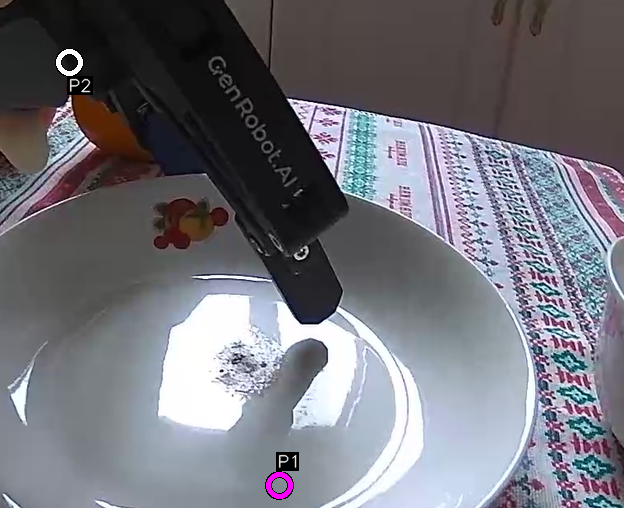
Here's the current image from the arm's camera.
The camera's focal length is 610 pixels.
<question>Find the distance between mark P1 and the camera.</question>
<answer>14.6 cm</answer>
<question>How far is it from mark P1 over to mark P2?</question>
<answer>12.6 cm</answer>
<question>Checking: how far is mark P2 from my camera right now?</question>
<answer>15.3 cm</answer>
